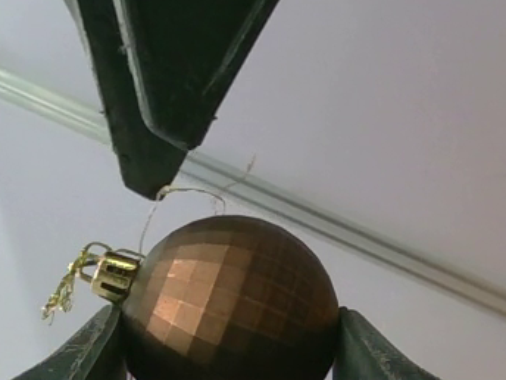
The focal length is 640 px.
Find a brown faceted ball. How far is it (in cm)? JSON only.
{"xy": [230, 305], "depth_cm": 12.0}
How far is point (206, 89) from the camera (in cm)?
14.7
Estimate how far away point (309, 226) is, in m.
0.868
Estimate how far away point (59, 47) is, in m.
0.802
